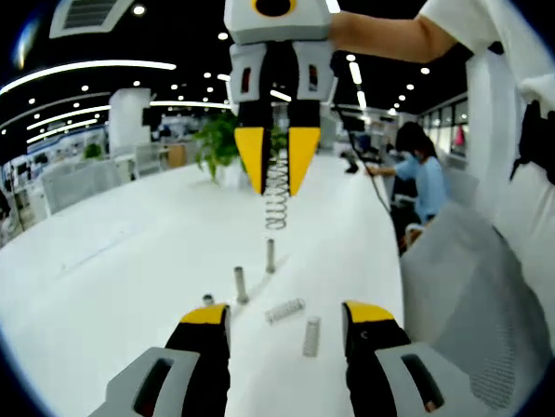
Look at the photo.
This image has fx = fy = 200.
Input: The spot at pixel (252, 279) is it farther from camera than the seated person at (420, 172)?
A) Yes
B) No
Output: B)
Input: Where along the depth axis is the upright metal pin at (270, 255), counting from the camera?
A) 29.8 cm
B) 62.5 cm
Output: A)
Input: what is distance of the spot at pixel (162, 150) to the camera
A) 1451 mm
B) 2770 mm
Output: B)
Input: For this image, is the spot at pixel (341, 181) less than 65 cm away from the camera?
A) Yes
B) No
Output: B)
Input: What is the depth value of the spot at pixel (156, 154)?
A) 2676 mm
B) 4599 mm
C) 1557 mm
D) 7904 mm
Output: A)
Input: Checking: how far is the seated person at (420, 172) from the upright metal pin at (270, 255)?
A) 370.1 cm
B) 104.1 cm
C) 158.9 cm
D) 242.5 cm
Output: B)
